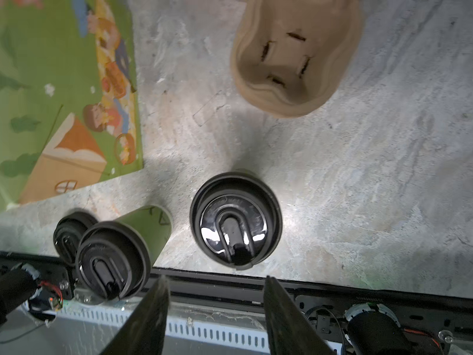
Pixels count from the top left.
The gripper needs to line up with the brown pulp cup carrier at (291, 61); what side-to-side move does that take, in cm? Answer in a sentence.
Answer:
Relative to the jaws, the side-to-side position of the brown pulp cup carrier at (291, 61) is 9 centimetres right.
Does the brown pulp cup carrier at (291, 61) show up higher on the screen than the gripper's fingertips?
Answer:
Yes.
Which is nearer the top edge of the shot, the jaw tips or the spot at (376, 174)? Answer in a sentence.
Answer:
The spot at (376, 174) is closer to the top edge than the jaw tips.
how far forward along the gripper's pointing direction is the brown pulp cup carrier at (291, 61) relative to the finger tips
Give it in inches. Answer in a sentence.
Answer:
For the fingertips to be even with the brown pulp cup carrier at (291, 61), the arm must advance 7 inches.
